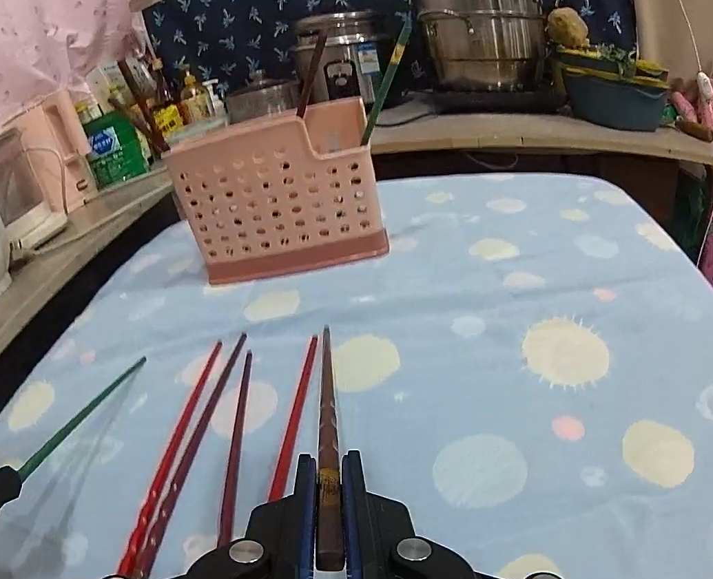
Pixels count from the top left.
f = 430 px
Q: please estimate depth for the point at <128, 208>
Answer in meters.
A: I'd estimate 0.538 m.
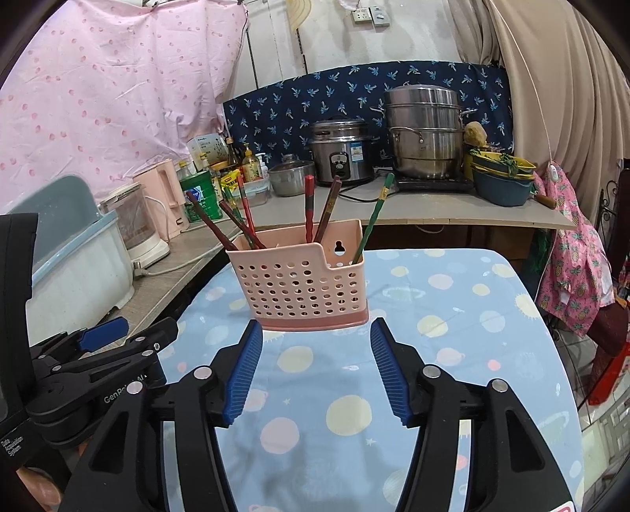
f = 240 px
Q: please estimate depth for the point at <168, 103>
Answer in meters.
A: I'd estimate 0.730 m.
